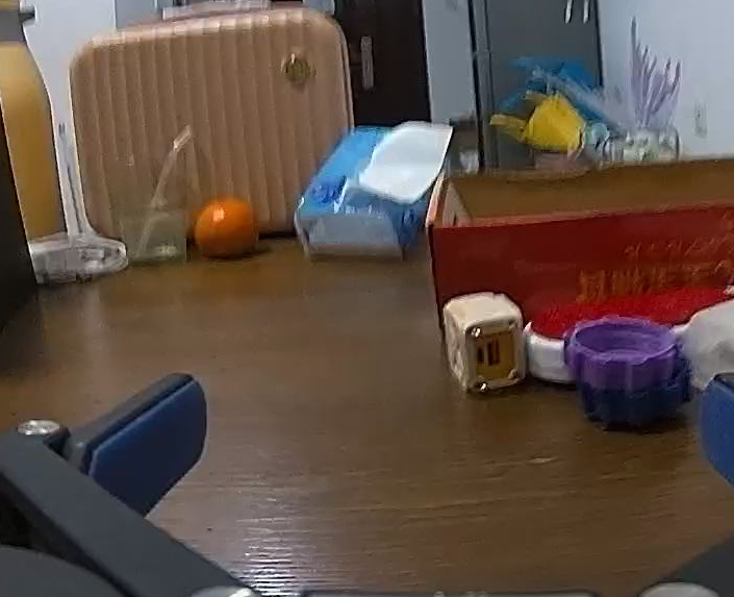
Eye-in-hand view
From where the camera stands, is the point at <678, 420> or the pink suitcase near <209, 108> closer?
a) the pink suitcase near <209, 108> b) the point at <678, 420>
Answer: b
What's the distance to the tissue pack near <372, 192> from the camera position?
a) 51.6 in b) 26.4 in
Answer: b
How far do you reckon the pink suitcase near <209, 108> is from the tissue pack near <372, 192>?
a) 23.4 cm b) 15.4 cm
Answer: a
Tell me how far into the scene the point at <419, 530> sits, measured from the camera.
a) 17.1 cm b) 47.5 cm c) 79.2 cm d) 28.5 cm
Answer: d
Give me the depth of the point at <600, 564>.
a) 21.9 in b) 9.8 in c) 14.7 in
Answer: b
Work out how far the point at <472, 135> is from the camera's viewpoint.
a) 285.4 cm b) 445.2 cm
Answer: b
